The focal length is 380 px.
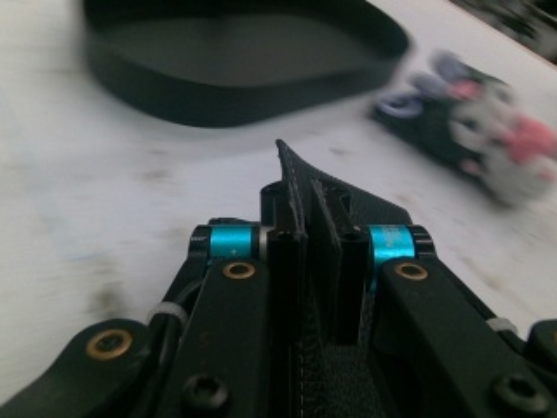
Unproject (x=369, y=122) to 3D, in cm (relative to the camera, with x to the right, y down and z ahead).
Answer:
(7.0, -6.7, 29.4)

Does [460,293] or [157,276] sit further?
[157,276]

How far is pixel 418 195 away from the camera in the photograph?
251mm

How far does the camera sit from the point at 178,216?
18.1cm

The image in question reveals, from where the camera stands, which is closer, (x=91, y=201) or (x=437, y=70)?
(x=91, y=201)

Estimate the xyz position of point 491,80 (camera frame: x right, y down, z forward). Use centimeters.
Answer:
(14.5, -8.7, 26.1)

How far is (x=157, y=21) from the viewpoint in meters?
0.294

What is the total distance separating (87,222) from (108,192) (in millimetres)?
20

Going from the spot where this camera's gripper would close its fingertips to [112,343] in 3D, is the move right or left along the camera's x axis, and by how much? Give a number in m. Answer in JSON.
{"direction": "left", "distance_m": 0.032}

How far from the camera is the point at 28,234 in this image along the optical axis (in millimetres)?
151

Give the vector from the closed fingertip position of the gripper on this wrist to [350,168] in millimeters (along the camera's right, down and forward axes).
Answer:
(41, -34, 135)

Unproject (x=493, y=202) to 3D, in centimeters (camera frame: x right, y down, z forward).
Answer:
(15.2, -0.4, 27.1)

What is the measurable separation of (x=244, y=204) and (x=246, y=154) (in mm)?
41

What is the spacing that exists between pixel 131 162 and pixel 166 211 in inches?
1.44

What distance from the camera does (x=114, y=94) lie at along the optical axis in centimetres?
22.1

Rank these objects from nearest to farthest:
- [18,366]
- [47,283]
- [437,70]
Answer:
[18,366] < [47,283] < [437,70]

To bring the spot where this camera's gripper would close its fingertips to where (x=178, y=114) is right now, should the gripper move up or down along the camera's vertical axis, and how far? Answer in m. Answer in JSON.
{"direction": "up", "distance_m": 0.063}

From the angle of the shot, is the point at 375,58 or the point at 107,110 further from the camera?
the point at 375,58

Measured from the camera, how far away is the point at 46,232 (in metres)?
0.155

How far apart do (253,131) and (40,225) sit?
0.437 ft

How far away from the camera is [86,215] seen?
16.6cm

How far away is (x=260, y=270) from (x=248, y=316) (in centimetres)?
1.3

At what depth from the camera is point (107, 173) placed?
0.607 feet

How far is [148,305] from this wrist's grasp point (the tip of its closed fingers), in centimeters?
7.4

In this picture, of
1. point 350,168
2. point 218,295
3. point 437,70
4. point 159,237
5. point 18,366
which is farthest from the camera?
point 437,70

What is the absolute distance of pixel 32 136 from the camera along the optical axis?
186mm

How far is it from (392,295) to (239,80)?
9.33 inches
